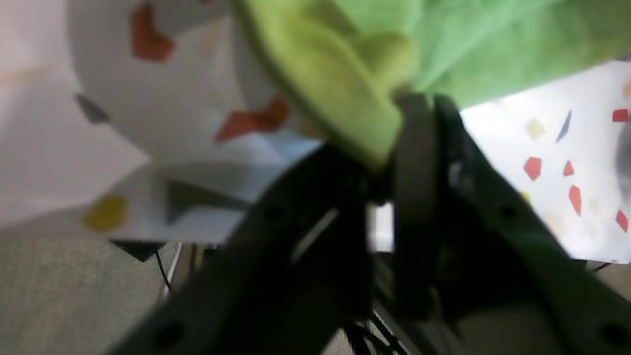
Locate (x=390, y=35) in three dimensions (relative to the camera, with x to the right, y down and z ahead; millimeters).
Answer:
(18, -33, 120)

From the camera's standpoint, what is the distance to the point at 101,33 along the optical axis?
12.2cm

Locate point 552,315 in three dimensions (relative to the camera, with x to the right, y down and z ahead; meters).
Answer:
(0.030, 0.018, 0.064)

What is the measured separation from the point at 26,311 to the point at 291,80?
86.7cm

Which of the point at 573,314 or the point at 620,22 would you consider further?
the point at 620,22

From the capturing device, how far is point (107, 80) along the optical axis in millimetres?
125

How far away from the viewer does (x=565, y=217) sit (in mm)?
187

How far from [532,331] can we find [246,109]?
0.09 meters

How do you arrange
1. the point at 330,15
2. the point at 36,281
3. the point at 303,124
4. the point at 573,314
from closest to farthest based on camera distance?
1. the point at 573,314
2. the point at 330,15
3. the point at 303,124
4. the point at 36,281

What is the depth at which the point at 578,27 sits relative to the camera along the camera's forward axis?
0.16 m

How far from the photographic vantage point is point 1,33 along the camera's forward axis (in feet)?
0.38

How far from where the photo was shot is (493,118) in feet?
0.55

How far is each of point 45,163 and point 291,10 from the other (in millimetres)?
61

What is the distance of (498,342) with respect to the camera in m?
0.08

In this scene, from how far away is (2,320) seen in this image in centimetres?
83.2

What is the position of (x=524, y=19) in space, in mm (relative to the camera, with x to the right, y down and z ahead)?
(61, -46, 144)

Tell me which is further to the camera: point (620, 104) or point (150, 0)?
point (620, 104)

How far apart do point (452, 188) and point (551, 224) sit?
11.4 centimetres

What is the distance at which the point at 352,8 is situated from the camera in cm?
11.9

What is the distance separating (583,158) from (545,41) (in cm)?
5.8

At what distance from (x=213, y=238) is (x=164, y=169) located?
0.065ft

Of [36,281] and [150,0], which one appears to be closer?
[150,0]

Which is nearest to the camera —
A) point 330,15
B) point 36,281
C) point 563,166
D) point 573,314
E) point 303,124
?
point 573,314
